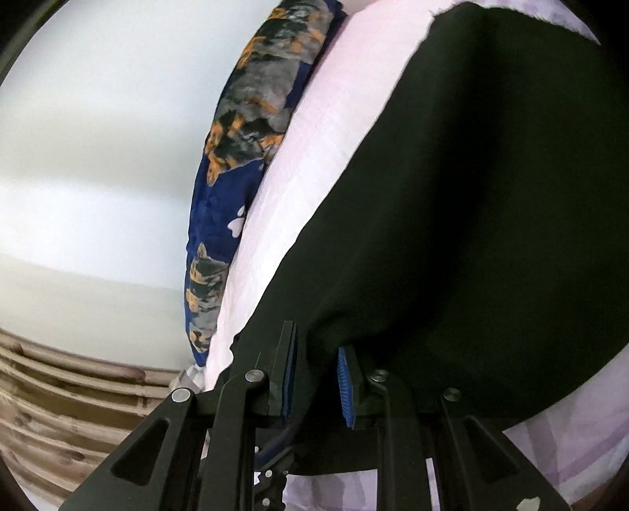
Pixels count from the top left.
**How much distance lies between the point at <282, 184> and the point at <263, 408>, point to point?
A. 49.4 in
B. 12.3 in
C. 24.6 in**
B

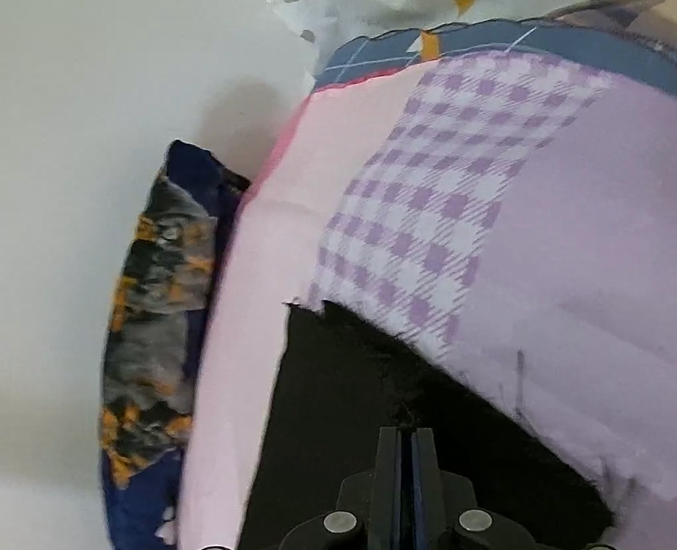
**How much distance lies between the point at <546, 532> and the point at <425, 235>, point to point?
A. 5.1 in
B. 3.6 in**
A

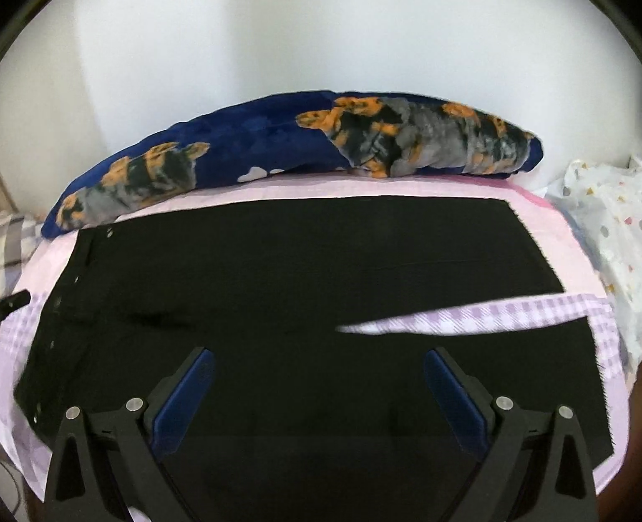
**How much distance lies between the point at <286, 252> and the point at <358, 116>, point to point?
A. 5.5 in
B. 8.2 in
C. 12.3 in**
B

